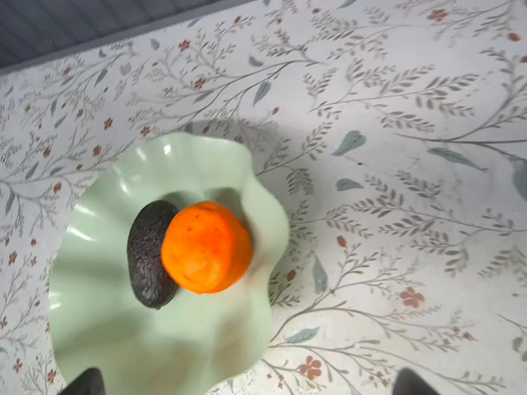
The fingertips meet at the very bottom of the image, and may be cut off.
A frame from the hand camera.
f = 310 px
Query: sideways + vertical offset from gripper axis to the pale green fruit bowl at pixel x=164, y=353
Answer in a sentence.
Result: Shift 7.3 cm left and 14.7 cm down.
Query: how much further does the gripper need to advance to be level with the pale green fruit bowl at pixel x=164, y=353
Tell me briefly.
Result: About 13.4 cm, forward only.
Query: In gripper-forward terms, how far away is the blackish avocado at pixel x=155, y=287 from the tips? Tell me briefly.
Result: Close to 15.7 cm.
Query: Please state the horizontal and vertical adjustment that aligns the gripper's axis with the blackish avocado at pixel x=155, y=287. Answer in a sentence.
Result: It's 8.0 cm left and 9.6 cm down in the gripper's frame.
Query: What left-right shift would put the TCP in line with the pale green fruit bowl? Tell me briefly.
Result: Roughly 7.3 cm left.
